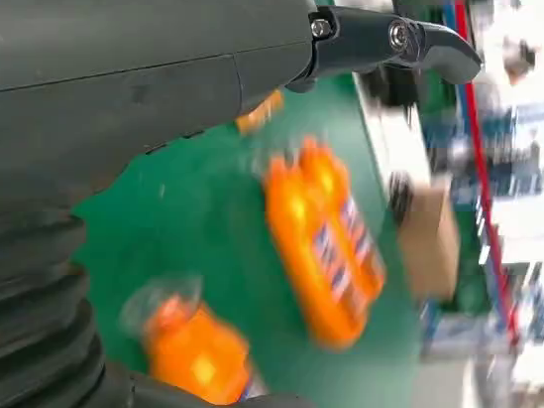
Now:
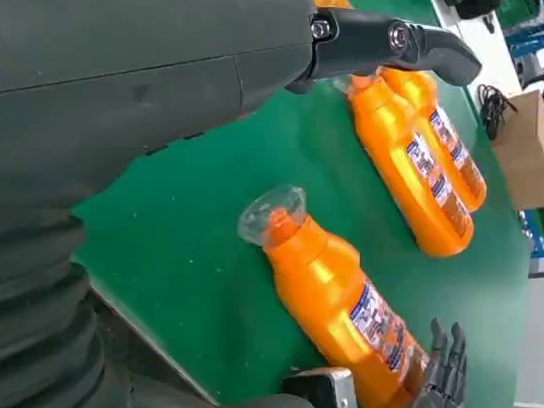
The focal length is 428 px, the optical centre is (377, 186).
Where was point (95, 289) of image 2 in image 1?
out of view
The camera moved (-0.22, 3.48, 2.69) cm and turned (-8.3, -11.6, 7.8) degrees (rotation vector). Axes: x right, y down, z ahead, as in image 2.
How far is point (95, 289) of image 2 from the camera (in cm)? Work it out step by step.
Same point in image 1: out of view, so can't triangulate
Depth by eye ≈ 26.3 cm
